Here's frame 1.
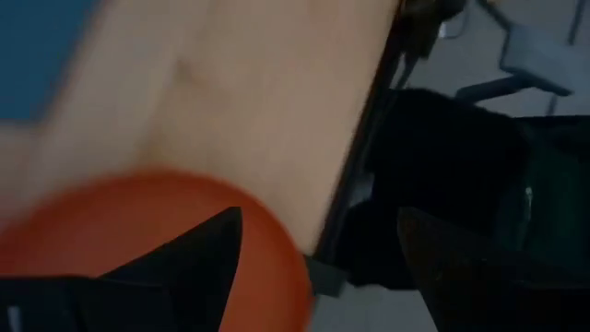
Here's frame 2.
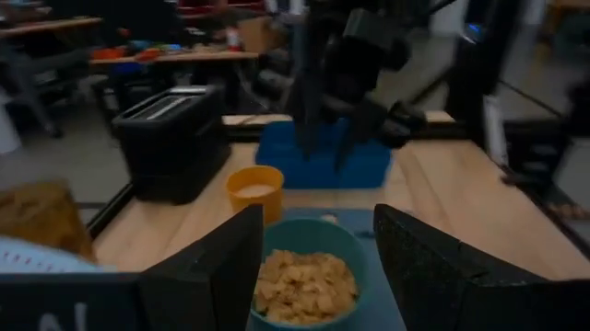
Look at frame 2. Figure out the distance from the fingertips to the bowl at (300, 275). The bowl at (300, 275) sits 24.8 cm from the gripper's fingertips.
